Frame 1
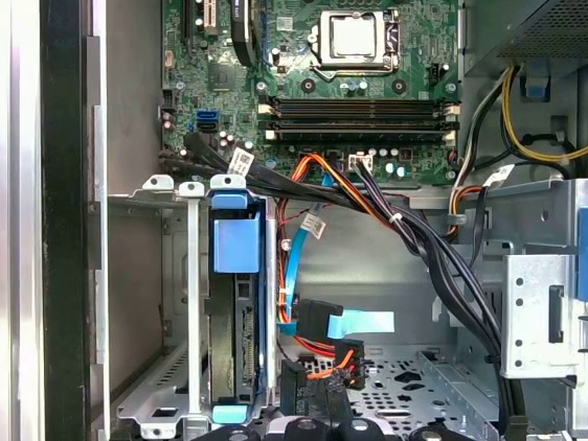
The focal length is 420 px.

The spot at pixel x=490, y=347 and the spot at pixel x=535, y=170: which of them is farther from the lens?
the spot at pixel x=535, y=170

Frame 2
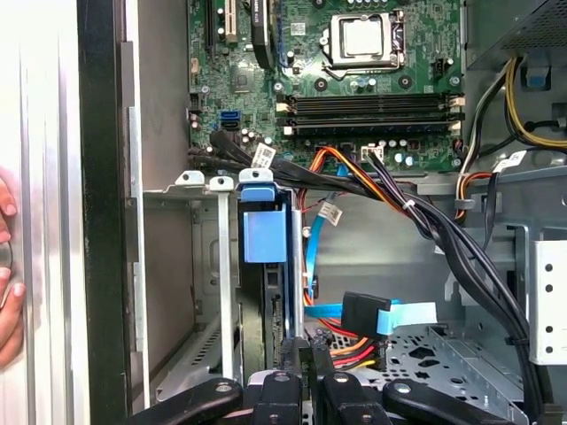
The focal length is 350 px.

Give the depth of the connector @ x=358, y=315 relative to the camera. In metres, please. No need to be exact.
0.12 metres

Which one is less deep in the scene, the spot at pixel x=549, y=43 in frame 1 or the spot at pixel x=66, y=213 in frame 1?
the spot at pixel x=66, y=213 in frame 1

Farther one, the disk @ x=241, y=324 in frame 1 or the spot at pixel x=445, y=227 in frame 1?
the spot at pixel x=445, y=227 in frame 1

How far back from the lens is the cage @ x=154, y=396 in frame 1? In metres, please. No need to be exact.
0.23 metres

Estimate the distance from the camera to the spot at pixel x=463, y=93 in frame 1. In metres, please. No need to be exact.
0.35 metres

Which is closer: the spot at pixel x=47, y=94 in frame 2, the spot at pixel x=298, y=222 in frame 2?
the spot at pixel x=298, y=222 in frame 2

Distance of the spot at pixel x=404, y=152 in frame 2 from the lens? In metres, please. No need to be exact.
0.31 metres

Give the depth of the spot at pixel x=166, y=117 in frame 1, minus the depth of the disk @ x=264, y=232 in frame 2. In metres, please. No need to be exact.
0.16 metres

